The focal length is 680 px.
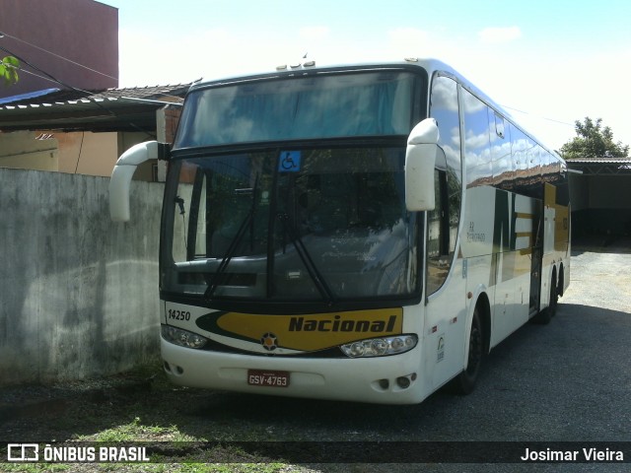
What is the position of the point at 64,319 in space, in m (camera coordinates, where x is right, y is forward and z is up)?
(-2.53, 6.86, -0.84)

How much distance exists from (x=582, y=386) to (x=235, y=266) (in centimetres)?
432

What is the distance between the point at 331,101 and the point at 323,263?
4.69 feet

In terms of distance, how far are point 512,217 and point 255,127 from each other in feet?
14.9

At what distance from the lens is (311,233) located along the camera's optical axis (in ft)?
18.7

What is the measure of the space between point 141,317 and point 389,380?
3646 millimetres

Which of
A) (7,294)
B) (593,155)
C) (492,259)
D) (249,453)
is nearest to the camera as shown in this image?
(249,453)

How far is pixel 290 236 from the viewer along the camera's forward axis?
18.7 ft

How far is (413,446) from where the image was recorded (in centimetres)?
549

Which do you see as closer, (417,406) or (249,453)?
(249,453)

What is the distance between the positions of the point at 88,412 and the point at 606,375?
5.90 meters

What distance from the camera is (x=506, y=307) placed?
889 cm

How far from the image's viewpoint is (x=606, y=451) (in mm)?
5422

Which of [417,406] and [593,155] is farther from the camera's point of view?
[593,155]

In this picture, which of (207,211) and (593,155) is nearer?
(207,211)

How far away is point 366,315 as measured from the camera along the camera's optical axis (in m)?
5.45

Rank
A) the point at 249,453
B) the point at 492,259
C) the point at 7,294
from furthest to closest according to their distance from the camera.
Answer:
1. the point at 492,259
2. the point at 7,294
3. the point at 249,453

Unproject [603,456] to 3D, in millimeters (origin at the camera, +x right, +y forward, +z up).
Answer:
(2260, 5324, -1727)

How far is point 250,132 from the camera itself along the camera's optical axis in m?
6.05

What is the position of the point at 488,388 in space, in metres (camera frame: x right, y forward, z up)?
(1.93, 7.57, -1.70)

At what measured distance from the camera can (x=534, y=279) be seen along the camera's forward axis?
11.1 metres

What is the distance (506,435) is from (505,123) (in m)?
4.68

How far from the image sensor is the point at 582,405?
6828 millimetres
